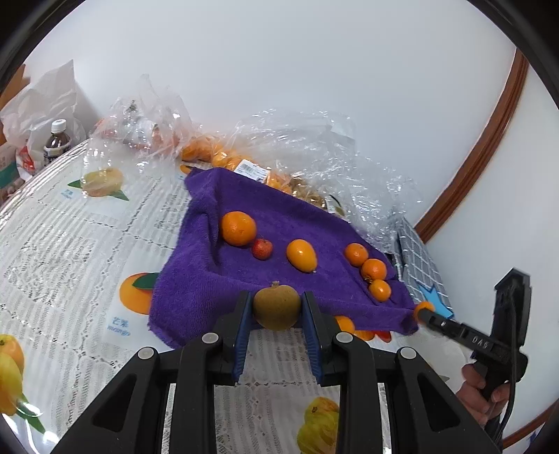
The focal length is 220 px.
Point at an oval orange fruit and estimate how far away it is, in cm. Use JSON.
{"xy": [356, 253], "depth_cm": 33.8}
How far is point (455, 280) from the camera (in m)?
0.522
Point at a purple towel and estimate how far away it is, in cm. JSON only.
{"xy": [198, 284], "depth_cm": 14.1}
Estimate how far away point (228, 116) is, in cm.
38.9
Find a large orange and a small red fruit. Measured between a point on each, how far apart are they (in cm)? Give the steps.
Large orange: at (237, 226), depth ≈ 22.1 cm
Small red fruit: at (262, 248), depth ≈ 23.2 cm
Gap in the image plane ≈ 3.4 cm
Depth gap = 23.2 − 22.1 = 1.1 cm
Distance = √(gap in the image plane² + depth gap²) = √(3.4² + 1.1²) = 3.6 cm
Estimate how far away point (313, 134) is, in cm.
42.9
